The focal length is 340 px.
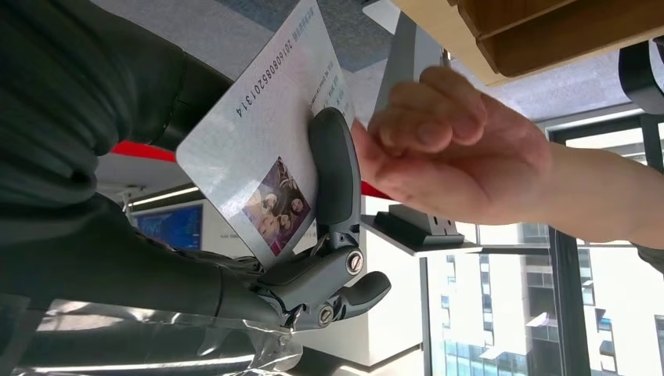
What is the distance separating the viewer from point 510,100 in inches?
98.24

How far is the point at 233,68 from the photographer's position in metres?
2.050

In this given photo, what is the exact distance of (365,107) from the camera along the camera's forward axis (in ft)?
8.656
